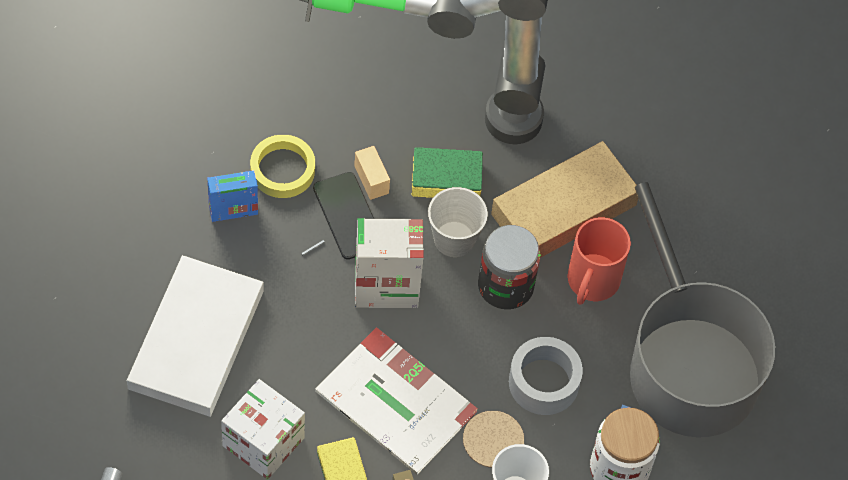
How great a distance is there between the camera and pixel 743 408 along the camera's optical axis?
348.0 centimetres

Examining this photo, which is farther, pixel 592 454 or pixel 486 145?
pixel 486 145

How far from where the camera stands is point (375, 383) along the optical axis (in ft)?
11.595

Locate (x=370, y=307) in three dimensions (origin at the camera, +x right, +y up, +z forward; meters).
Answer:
(-0.080, -0.101, 3.604)

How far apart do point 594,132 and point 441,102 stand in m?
0.245

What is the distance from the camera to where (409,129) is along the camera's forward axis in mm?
3758

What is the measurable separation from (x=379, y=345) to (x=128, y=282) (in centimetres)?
39.1

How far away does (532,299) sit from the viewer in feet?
11.897

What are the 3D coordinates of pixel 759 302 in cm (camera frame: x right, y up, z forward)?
(50.9, -9.5, 364.3)

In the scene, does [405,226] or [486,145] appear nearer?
[405,226]

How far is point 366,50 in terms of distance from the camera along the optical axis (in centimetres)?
382.4

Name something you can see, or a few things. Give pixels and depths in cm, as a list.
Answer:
- pot (697, 348): 359.6 cm
- box (568, 197): 365.8 cm

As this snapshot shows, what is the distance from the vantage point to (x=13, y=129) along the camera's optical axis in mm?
3722

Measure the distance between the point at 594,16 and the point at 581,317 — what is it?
1.790 ft

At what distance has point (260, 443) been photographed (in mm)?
3393

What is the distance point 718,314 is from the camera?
358.9 centimetres

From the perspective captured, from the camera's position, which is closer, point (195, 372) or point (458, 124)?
point (195, 372)

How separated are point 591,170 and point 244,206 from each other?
533 mm
